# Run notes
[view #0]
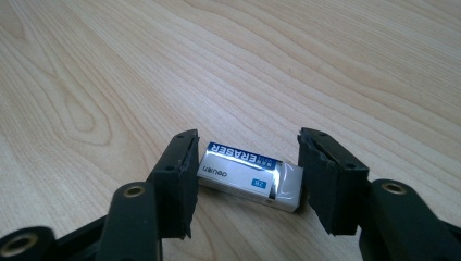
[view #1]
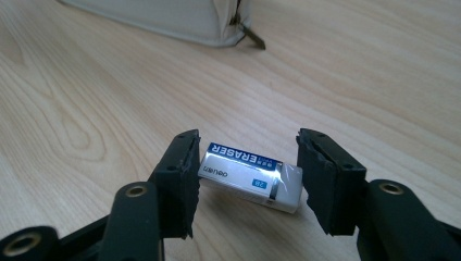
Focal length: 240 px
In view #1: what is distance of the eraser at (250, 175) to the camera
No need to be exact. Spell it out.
eight centimetres
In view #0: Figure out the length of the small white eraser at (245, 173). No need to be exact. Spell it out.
four centimetres
